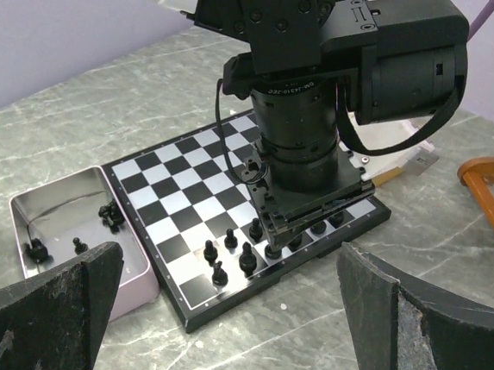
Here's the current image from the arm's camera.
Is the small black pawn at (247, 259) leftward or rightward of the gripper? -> right
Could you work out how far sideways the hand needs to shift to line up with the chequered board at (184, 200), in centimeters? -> left by 7.1
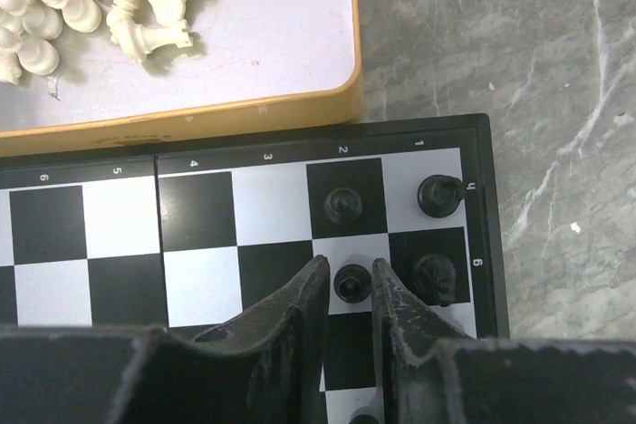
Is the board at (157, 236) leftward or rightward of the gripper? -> left
